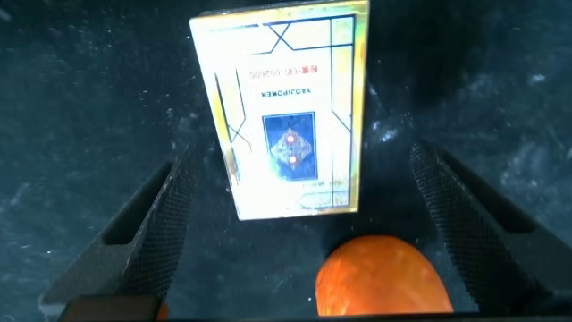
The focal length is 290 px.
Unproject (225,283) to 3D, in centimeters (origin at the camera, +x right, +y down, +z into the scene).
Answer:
(-3.9, 8.8, 20.5)

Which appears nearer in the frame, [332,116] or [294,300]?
[332,116]

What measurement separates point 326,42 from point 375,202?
0.098 metres

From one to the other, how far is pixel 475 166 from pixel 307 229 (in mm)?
96

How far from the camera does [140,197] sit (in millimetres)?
90

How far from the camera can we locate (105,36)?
0.114m

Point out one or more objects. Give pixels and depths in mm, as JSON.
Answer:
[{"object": "card box", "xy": [285, 121], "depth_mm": 116}, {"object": "orange", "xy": [382, 279], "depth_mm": 136}]

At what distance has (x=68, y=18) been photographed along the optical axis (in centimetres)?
11.0

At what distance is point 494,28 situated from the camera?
0.367ft

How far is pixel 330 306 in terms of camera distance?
14.7 cm

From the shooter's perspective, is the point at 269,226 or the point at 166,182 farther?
the point at 269,226

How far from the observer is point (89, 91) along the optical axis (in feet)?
0.415

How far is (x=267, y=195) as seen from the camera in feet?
0.452

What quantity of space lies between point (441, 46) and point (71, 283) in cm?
14.4

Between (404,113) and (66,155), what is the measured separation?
6.56 inches

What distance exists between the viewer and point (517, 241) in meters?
0.071

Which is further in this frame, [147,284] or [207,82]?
[207,82]

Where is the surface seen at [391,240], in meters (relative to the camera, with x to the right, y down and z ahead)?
(0.061, 0.044, 0.158)
